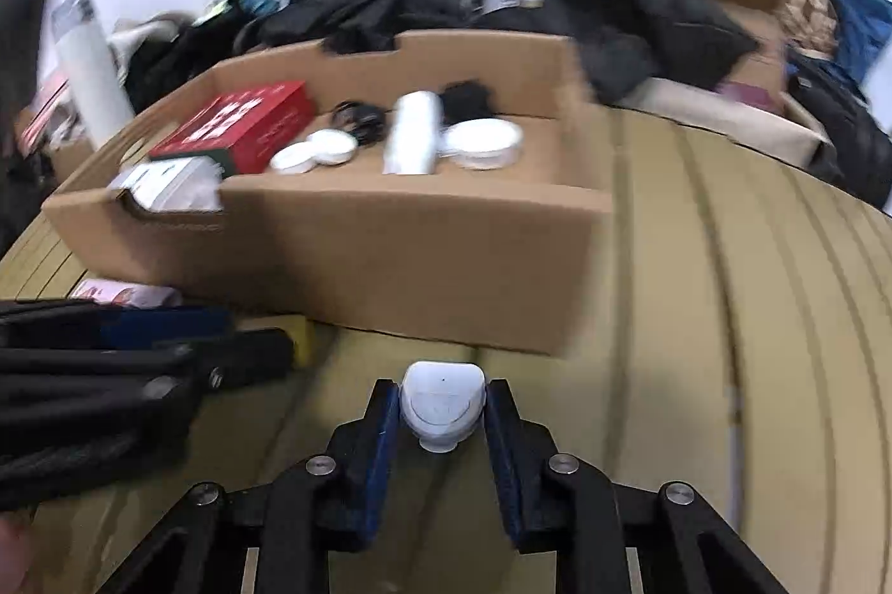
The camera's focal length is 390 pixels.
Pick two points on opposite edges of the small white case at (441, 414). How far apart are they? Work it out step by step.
Real size ≈ 3.0 cm
Opposite edges: (439, 453), (444, 361)
Apparent size = √((444 - 439)² + (453 - 361)²) = 92 px
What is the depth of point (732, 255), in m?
0.177
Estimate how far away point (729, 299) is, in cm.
15.8
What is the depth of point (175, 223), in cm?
13.0
